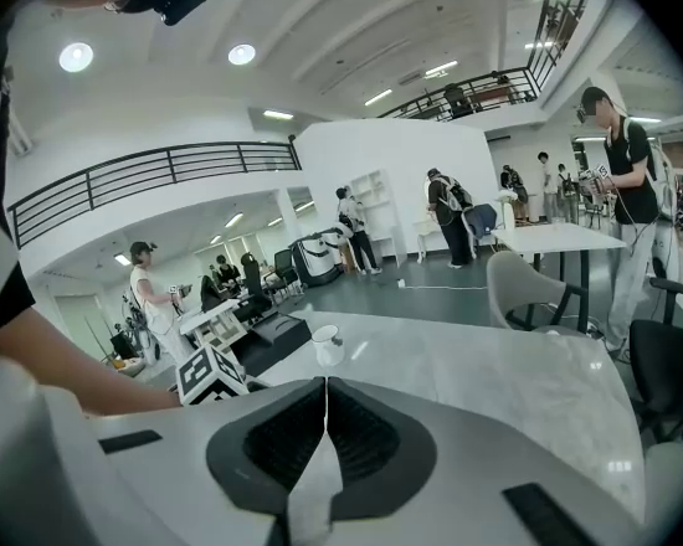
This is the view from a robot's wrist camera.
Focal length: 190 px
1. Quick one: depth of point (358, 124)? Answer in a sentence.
Point (358, 124) has a depth from the camera of 3.35 meters.
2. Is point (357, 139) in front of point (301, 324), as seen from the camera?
No.
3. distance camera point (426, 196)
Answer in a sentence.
Along the camera's viewing axis, point (426, 196) is 3.27 meters out.
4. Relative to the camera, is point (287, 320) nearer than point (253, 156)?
Yes.
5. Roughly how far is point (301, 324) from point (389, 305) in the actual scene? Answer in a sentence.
From point (301, 324) to point (389, 305) it is 1.85 meters.
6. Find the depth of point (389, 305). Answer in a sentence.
In this image, the depth of point (389, 305) is roughly 2.31 meters.
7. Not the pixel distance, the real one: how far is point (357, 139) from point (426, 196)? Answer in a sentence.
The 3D distance between point (357, 139) and point (426, 196) comes to 1.84 meters.
